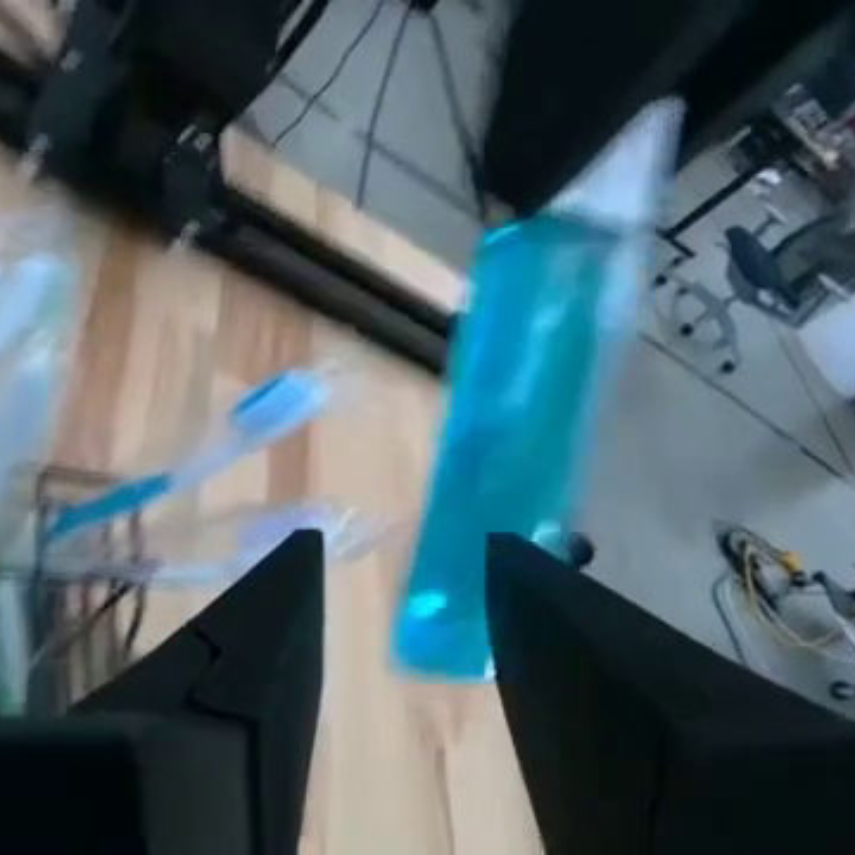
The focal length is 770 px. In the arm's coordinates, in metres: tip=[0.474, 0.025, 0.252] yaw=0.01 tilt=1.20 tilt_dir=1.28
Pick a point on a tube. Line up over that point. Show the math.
Tube: at (509, 464)
Spot straight below the gripper: left of the image
Error right in the image ≈ 0.006 m
Error up in the image ≈ 0.010 m
Image right, in the arm's axes = (cos(yaw), sin(yaw)) = (cos(0.01), sin(0.01)) = (1.000, 0.010)
Image up, in the arm's axes = (-sin(yaw), cos(yaw)) = (-0.010, 1.000)
Move = error right * image right + error up * image up = 0.006 * (1.000, 0.010) + 0.010 * (-0.010, 1.000) = (0.006, 0.010) m
Goal = tip + move = (0.474, 0.025) + (0.006, 0.010) = (0.480, 0.035) m
Distance to move = sqrt(0.006^2 + 0.010^2) = 0.012 m
Lined up before moving (within 0.02 m)? 0.012 < 0.02, so yes
